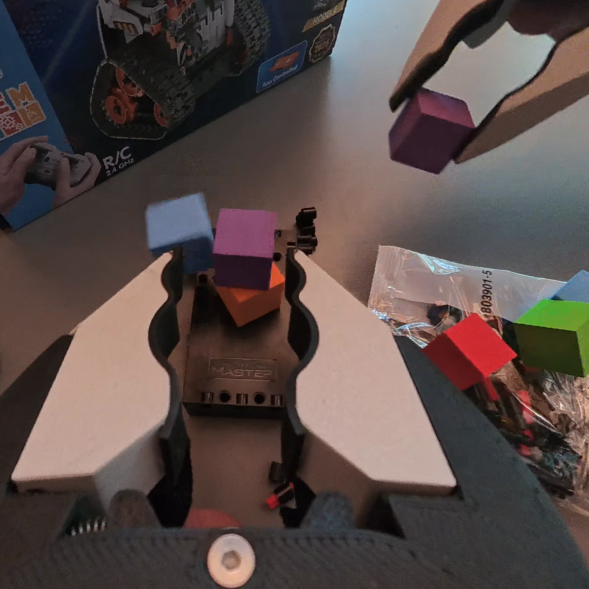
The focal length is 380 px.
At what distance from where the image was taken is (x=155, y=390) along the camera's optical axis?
7.4cm

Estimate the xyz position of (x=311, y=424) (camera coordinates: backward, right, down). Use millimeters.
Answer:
(-72, 2, 24)

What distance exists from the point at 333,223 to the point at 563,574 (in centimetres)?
22.4

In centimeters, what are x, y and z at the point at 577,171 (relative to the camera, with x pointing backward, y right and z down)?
(-30.9, 19.5, -8.8)

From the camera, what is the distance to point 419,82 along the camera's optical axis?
0.186 meters

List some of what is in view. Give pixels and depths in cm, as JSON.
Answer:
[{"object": "green cube", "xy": [563, 337], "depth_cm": 19.3}, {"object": "tall blue toy box", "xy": [24, 11], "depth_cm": 15.7}, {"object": "violet cube", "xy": [244, 248], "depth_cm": 15.5}, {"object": "black block", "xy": [237, 377], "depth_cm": 18.1}, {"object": "orange cube", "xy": [251, 303], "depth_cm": 17.9}, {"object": "blurred light blue cube", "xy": [178, 223], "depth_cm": 15.9}]

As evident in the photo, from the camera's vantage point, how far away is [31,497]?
5.4 centimetres

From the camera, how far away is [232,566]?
2.04 inches

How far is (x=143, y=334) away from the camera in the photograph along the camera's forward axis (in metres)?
0.088

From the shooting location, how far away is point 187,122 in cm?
28.2

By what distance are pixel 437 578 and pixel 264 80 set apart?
1.118 ft

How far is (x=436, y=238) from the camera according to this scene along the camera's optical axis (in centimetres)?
26.7

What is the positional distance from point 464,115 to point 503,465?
0.522 ft

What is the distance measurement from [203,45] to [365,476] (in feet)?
0.894

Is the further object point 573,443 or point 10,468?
point 573,443

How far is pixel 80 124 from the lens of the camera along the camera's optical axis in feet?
0.708
